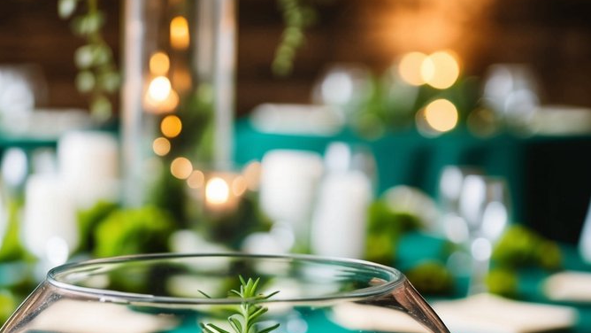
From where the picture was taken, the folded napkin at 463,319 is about 1.74 m away.
